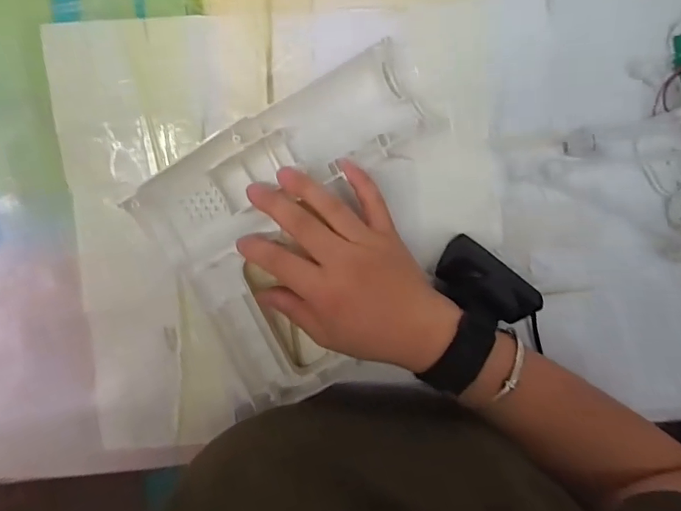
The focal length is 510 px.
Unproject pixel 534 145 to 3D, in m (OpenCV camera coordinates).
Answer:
(0.134, -0.076, 0.350)

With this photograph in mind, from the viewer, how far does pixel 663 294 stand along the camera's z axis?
1.337 feet

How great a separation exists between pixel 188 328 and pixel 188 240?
6.3cm

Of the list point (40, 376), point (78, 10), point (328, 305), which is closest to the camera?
point (328, 305)

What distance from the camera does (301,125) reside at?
339 mm

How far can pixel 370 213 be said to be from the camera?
1.072 feet

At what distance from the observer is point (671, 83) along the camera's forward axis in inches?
13.41

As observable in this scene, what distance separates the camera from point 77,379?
0.375 meters

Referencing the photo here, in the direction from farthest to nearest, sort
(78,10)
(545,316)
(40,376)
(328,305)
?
(545,316)
(40,376)
(78,10)
(328,305)

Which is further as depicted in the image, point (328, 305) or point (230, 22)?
point (230, 22)

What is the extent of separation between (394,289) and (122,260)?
0.194m

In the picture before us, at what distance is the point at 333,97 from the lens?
336mm

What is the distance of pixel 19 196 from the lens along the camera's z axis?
1.156ft

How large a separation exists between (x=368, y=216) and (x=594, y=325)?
0.288 meters

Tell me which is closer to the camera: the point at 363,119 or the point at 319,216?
the point at 319,216

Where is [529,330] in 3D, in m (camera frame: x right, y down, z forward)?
(0.138, 0.055, 0.371)

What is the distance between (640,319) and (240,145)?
36.4cm

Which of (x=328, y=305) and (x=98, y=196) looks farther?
(x=98, y=196)

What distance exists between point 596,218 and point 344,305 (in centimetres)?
19.8

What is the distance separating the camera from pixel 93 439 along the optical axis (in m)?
0.381

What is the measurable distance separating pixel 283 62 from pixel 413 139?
0.103m

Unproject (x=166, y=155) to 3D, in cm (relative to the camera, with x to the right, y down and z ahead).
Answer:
(-11.9, -6.8, 34.9)

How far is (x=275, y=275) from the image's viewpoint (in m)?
0.311
